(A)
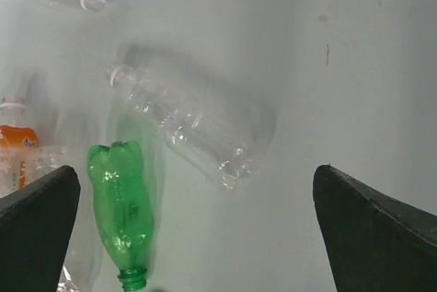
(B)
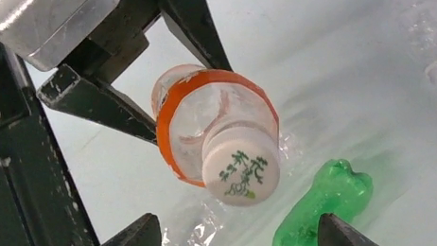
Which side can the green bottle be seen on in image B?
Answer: right
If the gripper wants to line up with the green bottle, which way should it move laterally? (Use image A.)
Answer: left
